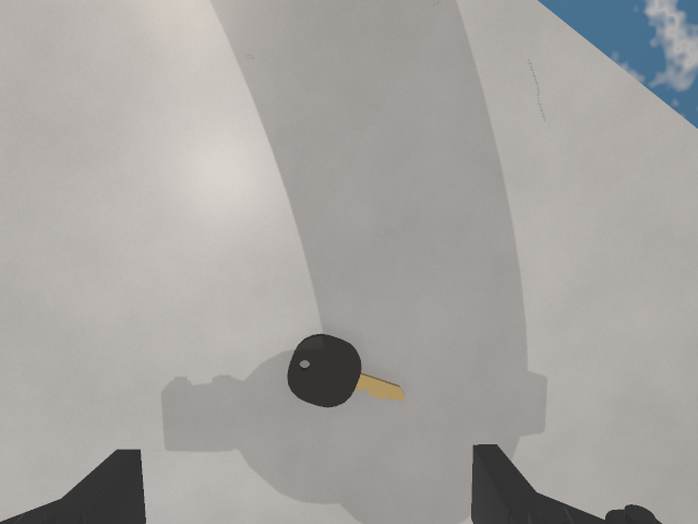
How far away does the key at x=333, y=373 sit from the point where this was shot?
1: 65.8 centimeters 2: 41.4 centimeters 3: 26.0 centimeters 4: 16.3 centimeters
4

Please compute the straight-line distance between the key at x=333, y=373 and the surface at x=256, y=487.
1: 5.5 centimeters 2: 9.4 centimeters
1

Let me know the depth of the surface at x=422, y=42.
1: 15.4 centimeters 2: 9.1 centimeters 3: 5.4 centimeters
1

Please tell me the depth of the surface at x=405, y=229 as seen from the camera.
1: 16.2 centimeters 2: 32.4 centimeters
1

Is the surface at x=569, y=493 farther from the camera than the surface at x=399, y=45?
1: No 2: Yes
2

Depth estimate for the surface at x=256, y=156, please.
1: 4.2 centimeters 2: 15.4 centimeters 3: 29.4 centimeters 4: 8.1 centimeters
2

